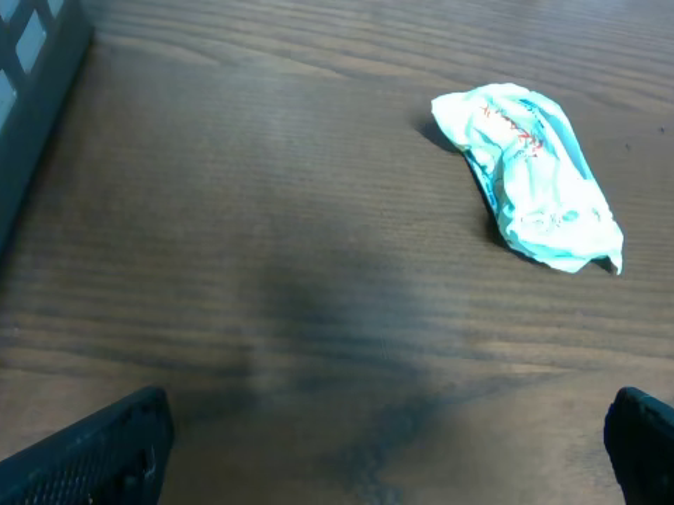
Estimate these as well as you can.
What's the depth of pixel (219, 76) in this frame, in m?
approx. 0.260 m
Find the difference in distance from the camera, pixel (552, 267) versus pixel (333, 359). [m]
approx. 0.032 m
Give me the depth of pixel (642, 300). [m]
approx. 0.216 m
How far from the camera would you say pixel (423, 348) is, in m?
approx. 0.193 m
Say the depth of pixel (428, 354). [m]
approx. 0.193 m
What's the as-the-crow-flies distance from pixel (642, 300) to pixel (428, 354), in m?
approx. 0.119 m
